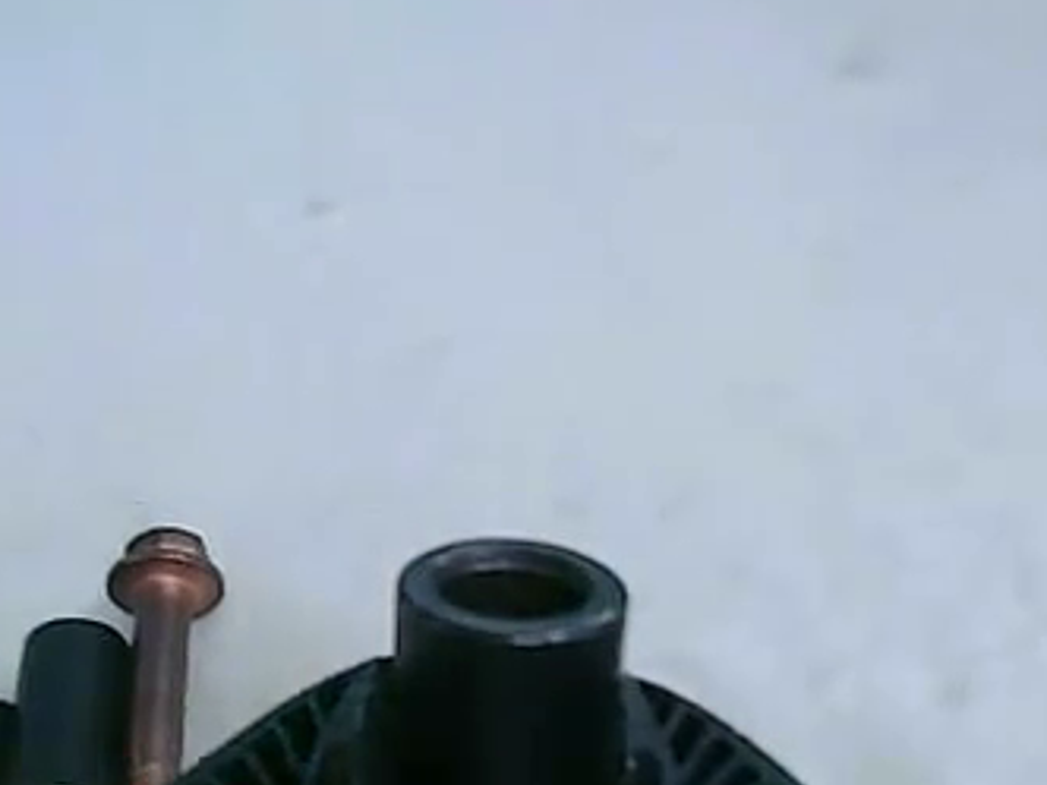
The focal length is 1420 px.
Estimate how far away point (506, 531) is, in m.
0.275
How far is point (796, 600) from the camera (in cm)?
26.2
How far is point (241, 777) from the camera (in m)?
0.118
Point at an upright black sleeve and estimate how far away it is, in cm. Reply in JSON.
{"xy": [509, 644], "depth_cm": 11.5}
